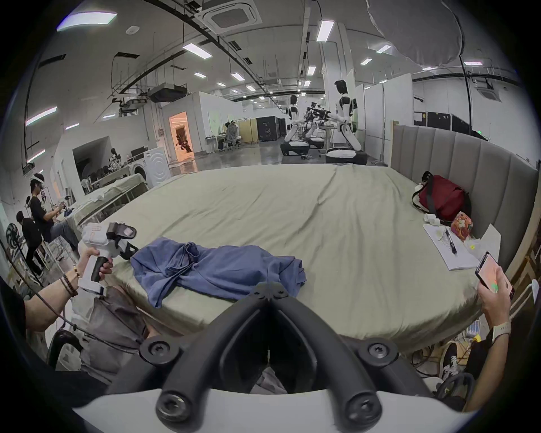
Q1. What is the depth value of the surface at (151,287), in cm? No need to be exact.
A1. around 28cm

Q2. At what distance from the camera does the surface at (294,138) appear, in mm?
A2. around 4069mm

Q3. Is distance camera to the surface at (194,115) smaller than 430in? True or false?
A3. true

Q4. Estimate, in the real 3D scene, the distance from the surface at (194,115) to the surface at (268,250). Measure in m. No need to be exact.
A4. around 7.85m

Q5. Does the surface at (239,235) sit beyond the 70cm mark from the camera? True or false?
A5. false

